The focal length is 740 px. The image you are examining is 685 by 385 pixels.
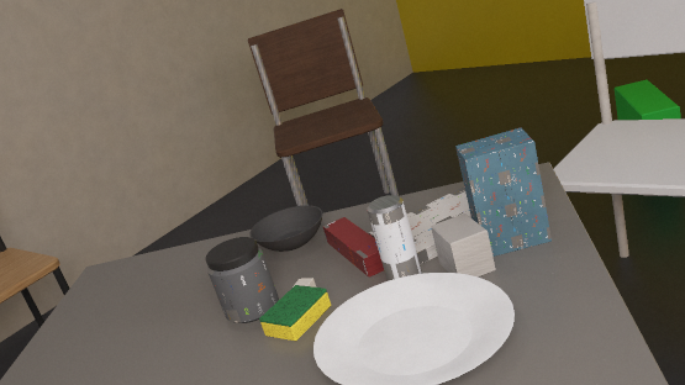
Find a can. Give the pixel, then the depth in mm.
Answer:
(394, 237), 1054 mm

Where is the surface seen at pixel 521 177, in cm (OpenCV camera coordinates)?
(25.3, -2.1, 106.5)

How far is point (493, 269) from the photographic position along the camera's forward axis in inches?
42.10

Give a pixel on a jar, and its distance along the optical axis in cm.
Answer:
(241, 279), 108.7 cm

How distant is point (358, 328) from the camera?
3.319 ft

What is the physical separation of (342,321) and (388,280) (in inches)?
4.45

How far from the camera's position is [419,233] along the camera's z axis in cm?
119.4

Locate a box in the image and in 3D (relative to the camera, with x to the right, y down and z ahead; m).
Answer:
[354, 246], at (0.020, 0.086, 1.184)

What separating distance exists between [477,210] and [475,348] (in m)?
0.245

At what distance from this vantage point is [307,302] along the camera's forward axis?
1.065 m

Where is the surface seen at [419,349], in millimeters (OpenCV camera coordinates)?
(98, 201, 937)

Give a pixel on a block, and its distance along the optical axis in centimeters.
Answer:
(463, 246), 104.4 centimeters

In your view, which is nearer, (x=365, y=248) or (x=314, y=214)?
(x=365, y=248)

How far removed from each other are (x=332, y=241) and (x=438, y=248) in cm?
22.7

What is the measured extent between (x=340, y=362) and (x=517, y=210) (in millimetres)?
351

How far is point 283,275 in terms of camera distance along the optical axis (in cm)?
123.5

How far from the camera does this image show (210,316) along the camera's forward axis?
1.172 m

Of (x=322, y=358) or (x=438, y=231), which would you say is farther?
(x=438, y=231)

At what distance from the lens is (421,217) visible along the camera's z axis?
1.246 meters

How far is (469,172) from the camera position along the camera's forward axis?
3.469 ft

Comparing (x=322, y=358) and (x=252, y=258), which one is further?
(x=252, y=258)
